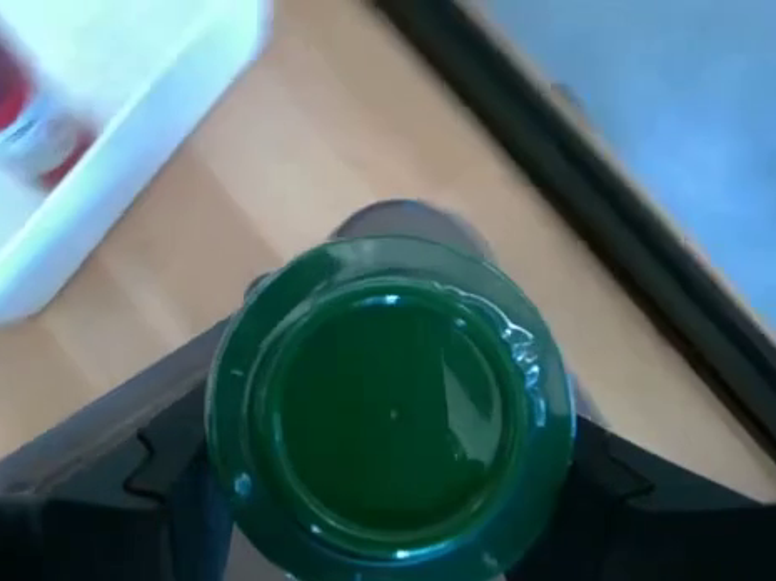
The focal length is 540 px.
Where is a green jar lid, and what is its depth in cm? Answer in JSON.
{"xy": [389, 414], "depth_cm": 6.2}
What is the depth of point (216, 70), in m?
0.209
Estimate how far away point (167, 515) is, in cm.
5.9
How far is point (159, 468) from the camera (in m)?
0.065
